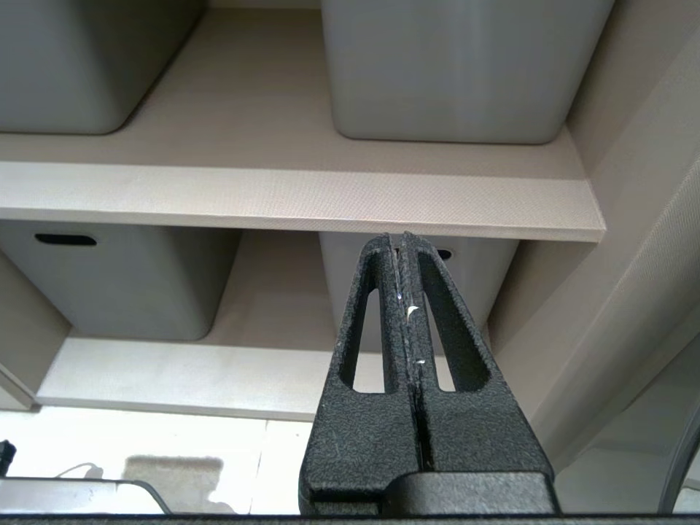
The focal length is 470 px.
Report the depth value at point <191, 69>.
59.3 cm

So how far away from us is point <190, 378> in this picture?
77.0 cm

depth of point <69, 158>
47.6 cm

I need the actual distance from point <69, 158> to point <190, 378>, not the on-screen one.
41.7 cm

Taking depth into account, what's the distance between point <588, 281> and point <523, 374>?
22.6 cm

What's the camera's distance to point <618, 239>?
38.4 cm

